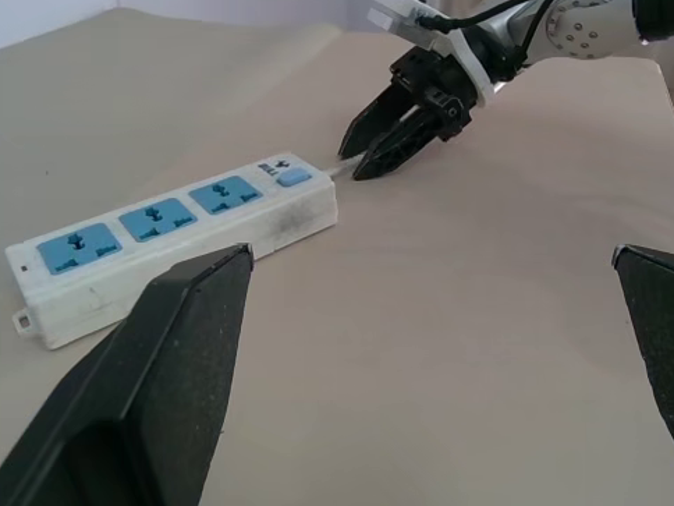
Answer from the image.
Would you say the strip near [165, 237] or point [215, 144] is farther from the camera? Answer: point [215, 144]
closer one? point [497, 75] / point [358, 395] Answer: point [358, 395]
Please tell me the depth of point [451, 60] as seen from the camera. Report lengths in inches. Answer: 14.4 in
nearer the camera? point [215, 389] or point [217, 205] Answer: point [215, 389]
